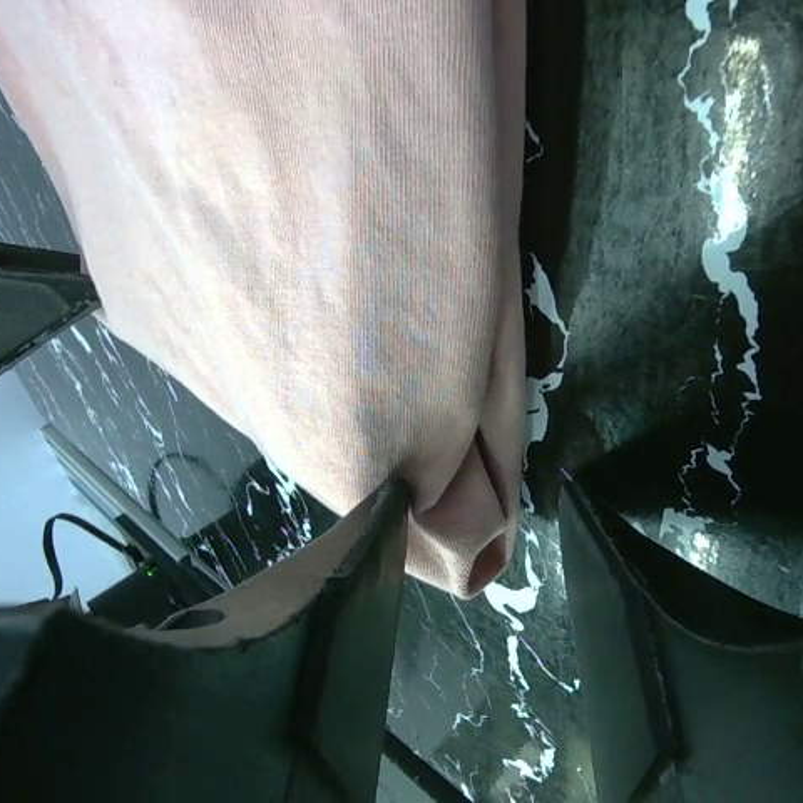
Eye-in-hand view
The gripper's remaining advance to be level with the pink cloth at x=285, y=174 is 28 millimetres.
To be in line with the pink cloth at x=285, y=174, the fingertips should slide 35 millimetres left.
